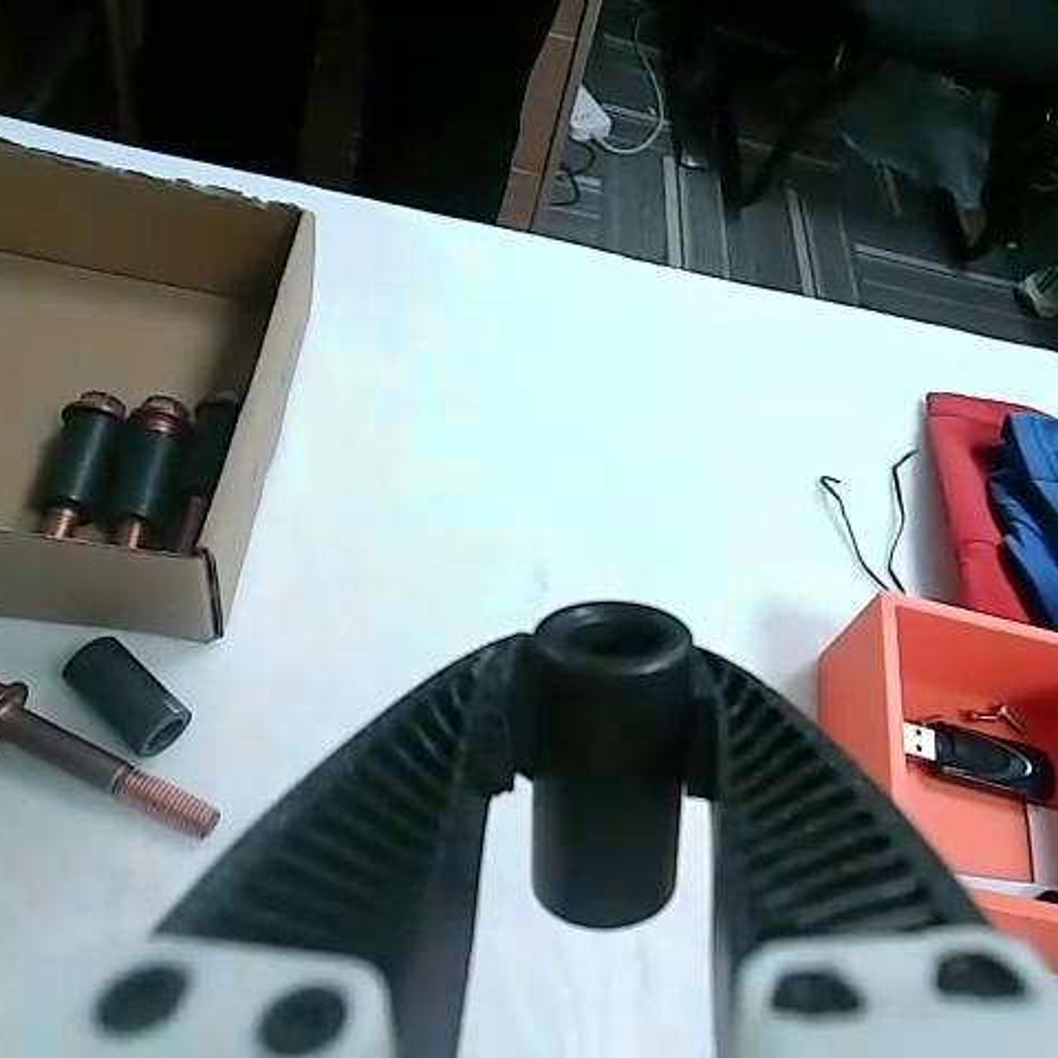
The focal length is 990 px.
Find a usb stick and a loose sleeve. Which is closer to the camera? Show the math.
Usb stick: pixel (975, 757), depth ≈ 34.9 cm
Loose sleeve: pixel (131, 697), depth ≈ 28.3 cm
Compare the depths: 28.3 < 34.9
Closer: loose sleeve
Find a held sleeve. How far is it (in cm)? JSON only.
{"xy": [607, 772], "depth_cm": 13.1}
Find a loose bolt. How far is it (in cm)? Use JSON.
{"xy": [82, 757], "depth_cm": 27.4}
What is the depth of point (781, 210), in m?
1.624
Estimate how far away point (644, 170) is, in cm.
159.2
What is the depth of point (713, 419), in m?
0.424
